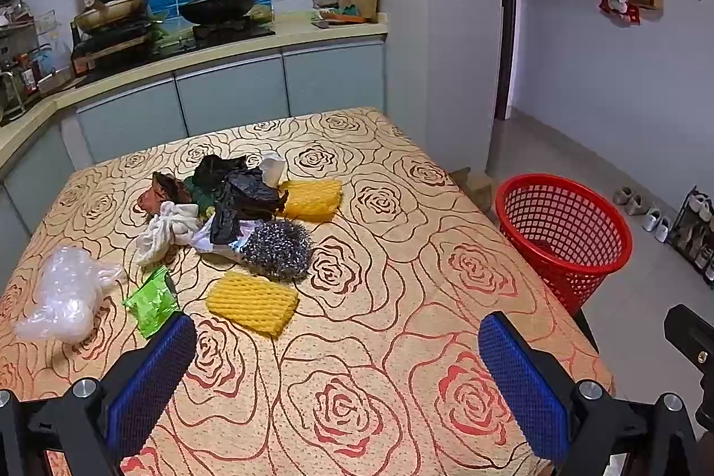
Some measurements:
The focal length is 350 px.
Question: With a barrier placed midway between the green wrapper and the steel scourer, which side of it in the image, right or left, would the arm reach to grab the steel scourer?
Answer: Right.

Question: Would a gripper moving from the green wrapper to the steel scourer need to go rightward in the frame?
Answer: Yes.

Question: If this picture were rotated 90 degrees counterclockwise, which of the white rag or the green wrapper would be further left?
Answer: The white rag.

